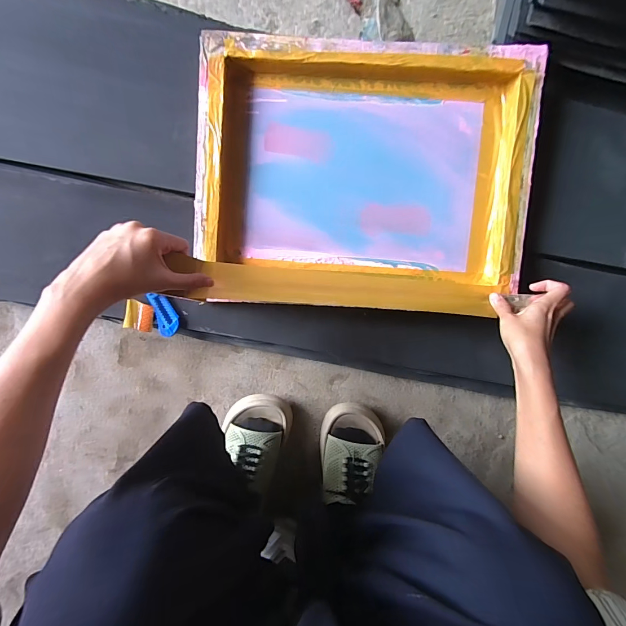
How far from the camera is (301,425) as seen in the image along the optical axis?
560 millimetres

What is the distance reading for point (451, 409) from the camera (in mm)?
564

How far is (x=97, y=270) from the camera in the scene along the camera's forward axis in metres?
0.294

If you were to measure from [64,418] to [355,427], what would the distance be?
0.471 metres

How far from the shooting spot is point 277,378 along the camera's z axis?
558 millimetres

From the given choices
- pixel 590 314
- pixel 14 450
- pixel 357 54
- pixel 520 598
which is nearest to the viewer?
pixel 520 598

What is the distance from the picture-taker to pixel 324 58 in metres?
0.451

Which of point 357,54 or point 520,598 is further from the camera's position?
point 357,54

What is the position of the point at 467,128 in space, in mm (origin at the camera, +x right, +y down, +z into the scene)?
(223, -266, 479)

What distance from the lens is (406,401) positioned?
563 millimetres

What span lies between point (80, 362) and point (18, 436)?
0.327 metres

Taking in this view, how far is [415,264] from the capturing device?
0.499 meters

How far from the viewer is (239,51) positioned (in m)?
0.448

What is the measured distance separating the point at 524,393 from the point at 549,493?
100mm

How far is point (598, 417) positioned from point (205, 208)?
2.399 ft

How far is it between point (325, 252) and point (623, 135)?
474mm

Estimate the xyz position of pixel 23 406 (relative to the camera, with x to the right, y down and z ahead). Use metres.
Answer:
(-0.222, 0.072, 0.256)

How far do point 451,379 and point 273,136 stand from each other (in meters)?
0.465

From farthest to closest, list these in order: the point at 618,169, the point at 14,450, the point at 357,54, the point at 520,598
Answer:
the point at 618,169 → the point at 357,54 → the point at 14,450 → the point at 520,598

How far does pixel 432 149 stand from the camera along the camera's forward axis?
0.479m

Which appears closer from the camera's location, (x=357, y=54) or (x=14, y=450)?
(x=14, y=450)

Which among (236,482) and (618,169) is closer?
(236,482)

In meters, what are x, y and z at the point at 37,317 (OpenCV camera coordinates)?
(-0.225, 0.003, 0.272)
